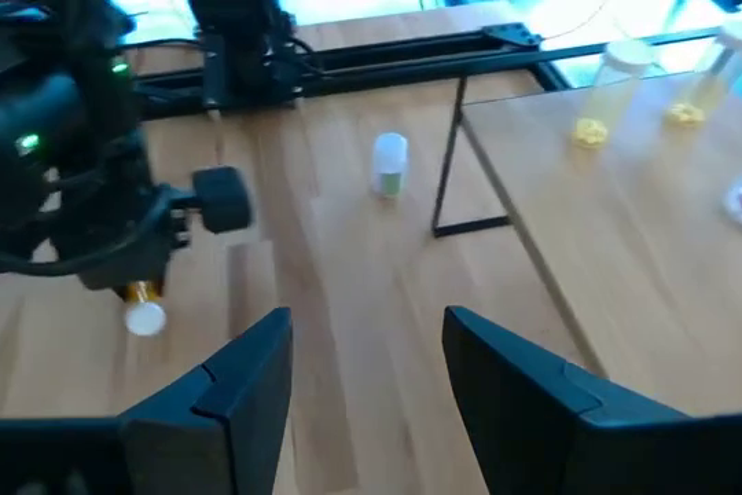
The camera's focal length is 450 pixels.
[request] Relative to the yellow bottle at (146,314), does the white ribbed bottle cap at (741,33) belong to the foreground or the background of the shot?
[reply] The foreground
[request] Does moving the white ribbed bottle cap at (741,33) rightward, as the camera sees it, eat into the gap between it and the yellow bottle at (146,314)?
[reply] No
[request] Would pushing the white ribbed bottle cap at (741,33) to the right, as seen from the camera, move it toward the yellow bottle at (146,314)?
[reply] No
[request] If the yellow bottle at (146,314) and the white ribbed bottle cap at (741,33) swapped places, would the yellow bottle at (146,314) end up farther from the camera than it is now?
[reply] No
